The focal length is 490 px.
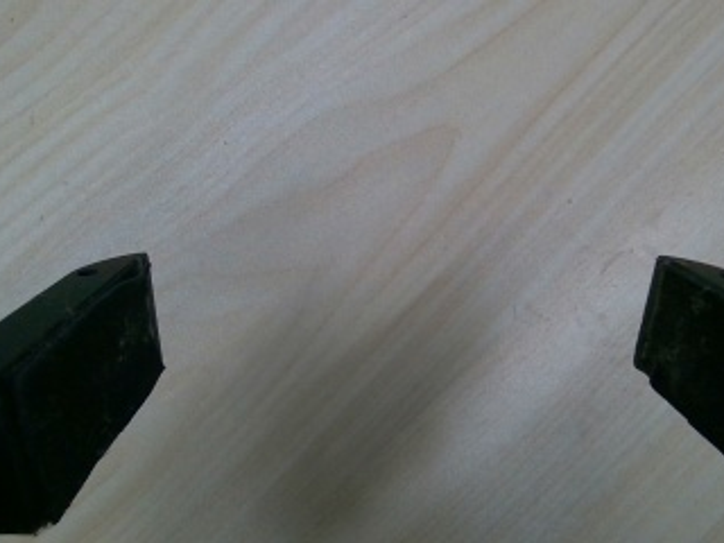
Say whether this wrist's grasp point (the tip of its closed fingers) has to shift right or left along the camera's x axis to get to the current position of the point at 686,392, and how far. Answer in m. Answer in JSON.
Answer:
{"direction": "right", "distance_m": 0.045}

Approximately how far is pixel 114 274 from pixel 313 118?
0.082m

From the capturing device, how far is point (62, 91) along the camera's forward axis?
0.139 m

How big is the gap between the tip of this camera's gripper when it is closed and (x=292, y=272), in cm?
4.0

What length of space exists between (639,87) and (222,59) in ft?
0.410

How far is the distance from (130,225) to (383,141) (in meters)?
0.075

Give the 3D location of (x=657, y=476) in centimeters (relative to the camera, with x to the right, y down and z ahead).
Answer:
(8.5, 5.9, 14.0)

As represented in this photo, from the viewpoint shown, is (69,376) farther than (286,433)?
No

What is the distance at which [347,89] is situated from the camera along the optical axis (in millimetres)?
143

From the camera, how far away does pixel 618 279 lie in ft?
0.471

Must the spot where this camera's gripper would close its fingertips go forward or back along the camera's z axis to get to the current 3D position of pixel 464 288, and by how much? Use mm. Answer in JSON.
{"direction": "forward", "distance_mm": 29}

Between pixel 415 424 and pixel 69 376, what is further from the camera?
pixel 415 424

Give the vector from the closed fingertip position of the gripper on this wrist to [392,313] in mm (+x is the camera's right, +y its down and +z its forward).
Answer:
(-2, 10, 28)

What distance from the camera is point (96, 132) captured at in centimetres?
13.8

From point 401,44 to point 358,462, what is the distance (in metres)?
0.121

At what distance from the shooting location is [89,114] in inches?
5.46

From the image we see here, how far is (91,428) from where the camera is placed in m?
0.072

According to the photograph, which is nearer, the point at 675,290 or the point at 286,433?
the point at 675,290

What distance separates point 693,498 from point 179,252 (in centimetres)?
16.3

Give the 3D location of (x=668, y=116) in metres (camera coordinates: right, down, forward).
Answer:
(0.094, -0.047, 0.148)

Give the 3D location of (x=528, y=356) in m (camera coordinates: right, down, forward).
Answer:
(0.048, 0.024, 0.141)

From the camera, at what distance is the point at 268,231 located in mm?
139

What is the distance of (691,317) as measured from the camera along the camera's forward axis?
0.080 m

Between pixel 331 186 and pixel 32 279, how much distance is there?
8.6 cm

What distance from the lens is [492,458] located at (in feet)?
0.452
